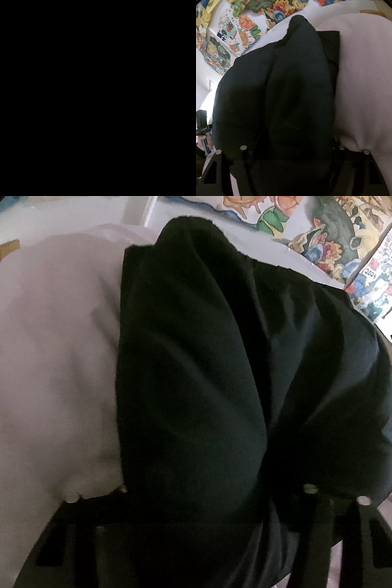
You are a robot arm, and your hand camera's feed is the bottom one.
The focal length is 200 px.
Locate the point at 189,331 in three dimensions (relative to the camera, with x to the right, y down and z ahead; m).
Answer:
(-0.003, -0.027, 0.085)

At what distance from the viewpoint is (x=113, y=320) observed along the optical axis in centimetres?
13.2

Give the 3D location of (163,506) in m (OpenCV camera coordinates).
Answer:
(-0.014, 0.046, 0.069)

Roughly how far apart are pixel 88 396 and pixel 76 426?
19 millimetres

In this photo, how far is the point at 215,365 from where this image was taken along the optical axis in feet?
0.278

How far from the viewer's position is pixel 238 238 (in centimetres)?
30.2

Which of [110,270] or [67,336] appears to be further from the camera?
[110,270]

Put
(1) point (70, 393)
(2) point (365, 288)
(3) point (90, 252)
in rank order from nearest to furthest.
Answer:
(1) point (70, 393) < (3) point (90, 252) < (2) point (365, 288)

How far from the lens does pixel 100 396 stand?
109 millimetres

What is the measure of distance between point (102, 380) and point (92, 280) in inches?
3.61

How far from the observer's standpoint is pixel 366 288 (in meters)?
0.374

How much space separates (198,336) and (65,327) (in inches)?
3.81

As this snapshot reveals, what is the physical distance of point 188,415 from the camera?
3.07 inches

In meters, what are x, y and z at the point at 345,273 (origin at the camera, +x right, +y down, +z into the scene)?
(0.398, -0.337, 0.349)

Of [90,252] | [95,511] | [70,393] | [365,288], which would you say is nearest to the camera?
[95,511]

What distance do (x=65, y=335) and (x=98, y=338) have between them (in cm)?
2.5

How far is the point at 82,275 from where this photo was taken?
0.124 m

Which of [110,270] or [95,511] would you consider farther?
[110,270]

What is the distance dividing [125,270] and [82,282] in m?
0.037

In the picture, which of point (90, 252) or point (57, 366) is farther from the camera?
point (90, 252)

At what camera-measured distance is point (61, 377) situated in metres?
0.098

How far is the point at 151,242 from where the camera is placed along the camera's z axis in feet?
0.609

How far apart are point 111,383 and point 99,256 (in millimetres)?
131
